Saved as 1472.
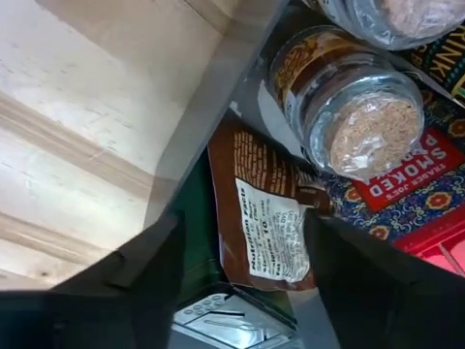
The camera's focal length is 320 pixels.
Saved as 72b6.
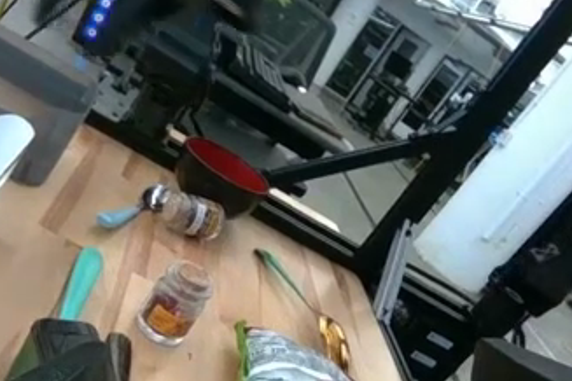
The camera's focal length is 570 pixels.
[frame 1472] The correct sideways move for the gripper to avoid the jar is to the left.
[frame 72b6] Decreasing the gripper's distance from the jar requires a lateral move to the left.
